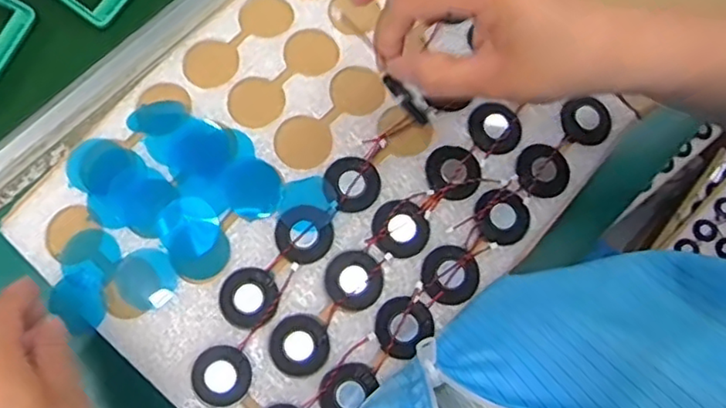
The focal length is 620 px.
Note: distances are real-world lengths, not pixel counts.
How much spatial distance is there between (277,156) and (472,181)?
4.67 inches

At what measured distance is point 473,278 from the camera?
1.186 ft

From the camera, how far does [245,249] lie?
0.358 metres

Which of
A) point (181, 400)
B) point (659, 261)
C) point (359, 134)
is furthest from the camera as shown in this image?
point (359, 134)

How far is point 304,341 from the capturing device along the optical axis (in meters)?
0.349

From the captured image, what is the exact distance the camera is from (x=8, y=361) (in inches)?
10.35

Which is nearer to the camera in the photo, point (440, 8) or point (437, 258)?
point (440, 8)

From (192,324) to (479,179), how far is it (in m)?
0.189

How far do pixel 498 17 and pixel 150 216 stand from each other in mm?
224

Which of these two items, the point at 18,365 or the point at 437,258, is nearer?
the point at 18,365

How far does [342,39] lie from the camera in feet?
1.295

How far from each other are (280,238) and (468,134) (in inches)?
5.18

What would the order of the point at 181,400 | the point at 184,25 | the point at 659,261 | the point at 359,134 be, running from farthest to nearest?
the point at 184,25 > the point at 359,134 > the point at 181,400 > the point at 659,261

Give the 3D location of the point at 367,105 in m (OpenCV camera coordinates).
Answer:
(0.003, -0.061, 0.381)

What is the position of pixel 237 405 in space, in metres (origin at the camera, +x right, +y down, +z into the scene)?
(-0.070, 0.113, 0.344)

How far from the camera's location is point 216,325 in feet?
1.148

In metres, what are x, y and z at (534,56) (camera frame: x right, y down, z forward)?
(0.077, -0.066, 0.277)

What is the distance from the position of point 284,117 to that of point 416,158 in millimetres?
85

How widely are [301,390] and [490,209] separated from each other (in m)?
0.153

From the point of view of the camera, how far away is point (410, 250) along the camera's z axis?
1.183 ft

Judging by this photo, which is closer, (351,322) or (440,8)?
(440,8)

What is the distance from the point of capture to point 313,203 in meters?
0.363

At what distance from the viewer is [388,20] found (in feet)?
0.967
